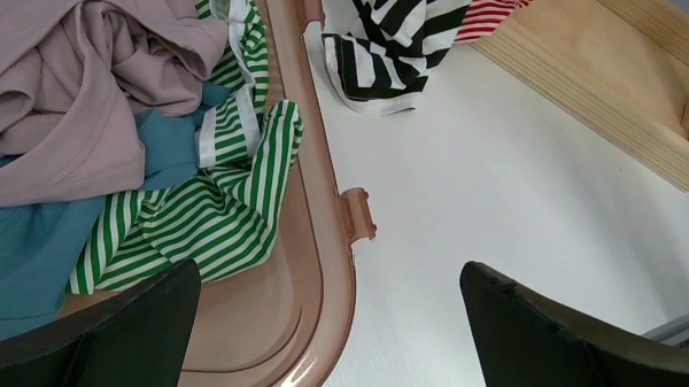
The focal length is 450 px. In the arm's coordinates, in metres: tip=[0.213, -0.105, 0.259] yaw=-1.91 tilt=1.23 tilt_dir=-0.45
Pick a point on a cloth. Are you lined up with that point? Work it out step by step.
Cloth: pixel (80, 44)
Spot straight below the gripper: (251, 329)
Error right in the image ≈ -0.131 m
Error up in the image ≈ 0.160 m
Image right, in the arm's axes = (cos(yaw), sin(yaw)) = (cos(-1.91), sin(-1.91)) = (-0.333, -0.943)
Image up, in the arm's axes = (-sin(yaw), cos(yaw)) = (0.943, -0.333)
Move = error right * image right + error up * image up = -0.131 * (-0.333, -0.943) + 0.160 * (0.943, -0.333) = (0.195, 0.070) m
New position = tip + move = (0.213, -0.105) + (0.195, 0.070) = (0.408, -0.035) m
Length of the move = sqrt(0.195^2 + 0.070^2) = 0.207 m
Lined up (within 0.02 m)? 0.207 >= 0.02, so no
